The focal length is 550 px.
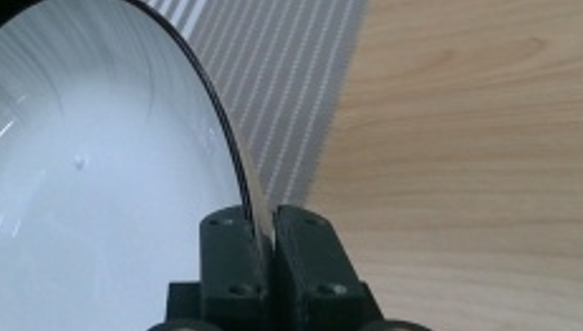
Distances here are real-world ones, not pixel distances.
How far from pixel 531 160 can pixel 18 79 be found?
20.9 centimetres

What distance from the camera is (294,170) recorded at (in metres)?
0.309

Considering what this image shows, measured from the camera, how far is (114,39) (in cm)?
16.5

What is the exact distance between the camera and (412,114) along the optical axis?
0.965 ft

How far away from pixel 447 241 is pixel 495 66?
9.6 centimetres

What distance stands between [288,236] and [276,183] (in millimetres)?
217

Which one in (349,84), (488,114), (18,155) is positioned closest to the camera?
(18,155)

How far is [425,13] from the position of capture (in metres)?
0.332

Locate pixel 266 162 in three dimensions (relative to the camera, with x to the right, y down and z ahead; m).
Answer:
(-0.016, -0.001, 0.322)

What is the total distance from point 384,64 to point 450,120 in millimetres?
60

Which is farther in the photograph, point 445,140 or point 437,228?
point 445,140

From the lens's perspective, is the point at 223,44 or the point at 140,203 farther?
the point at 223,44

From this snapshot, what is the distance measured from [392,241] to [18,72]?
172 millimetres

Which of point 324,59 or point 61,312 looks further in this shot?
point 324,59

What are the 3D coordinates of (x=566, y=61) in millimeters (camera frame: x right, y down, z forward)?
(122, -46, 271)

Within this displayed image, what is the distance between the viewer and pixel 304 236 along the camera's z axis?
0.093 metres

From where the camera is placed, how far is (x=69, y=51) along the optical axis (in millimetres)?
174

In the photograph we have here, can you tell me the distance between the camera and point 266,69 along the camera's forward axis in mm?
371

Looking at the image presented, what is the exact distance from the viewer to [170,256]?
15.7cm

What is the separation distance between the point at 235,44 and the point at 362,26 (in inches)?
3.90

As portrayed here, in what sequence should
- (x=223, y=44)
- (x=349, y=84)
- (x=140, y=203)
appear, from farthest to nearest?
(x=223, y=44)
(x=349, y=84)
(x=140, y=203)

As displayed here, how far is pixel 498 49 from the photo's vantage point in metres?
0.293

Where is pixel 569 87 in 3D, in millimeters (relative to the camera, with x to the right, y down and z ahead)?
(120, -33, 263)
